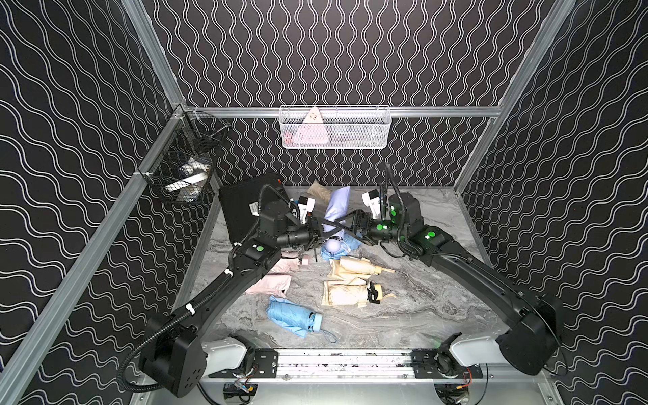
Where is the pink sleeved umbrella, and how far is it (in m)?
(284, 265), 0.927 m
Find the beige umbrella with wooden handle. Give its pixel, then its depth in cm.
(337, 293), 85.8 cm
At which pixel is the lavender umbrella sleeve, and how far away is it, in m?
(339, 202), 0.742 m
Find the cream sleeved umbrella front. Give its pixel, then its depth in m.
(348, 267), 0.923 m
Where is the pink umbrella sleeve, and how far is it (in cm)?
(277, 285), 87.3 cm
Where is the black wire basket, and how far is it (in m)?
(180, 168), 0.856 m
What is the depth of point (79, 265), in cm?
53.9
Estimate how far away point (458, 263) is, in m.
0.507
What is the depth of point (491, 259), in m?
1.032
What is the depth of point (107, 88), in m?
0.633
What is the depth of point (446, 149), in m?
1.109
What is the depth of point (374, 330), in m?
0.823
